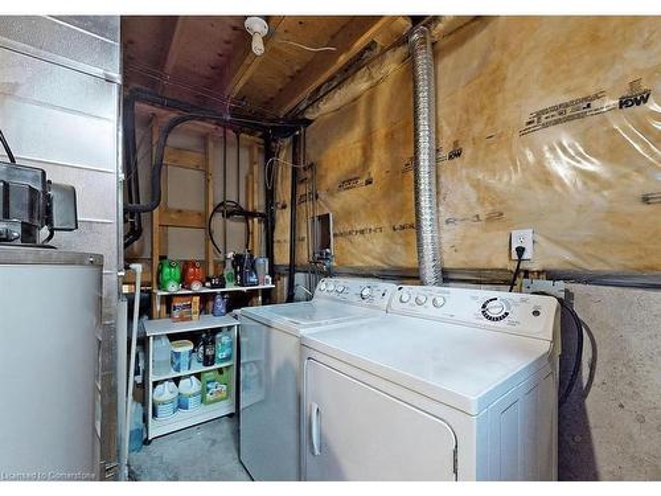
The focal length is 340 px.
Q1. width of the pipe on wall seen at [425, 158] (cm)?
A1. 9.2 centimeters wide.

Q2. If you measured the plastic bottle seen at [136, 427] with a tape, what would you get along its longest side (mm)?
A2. 265 millimeters end to end.

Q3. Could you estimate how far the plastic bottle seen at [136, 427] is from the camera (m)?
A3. The camera is 1.823 meters from the plastic bottle seen at [136, 427].

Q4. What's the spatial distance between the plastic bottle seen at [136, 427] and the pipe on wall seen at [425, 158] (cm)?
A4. Around 199.4 centimeters.

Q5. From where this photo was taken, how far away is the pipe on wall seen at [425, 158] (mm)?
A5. It's 1490 millimeters away.

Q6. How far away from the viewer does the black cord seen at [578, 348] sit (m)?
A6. Somewhere near 1.164 meters.

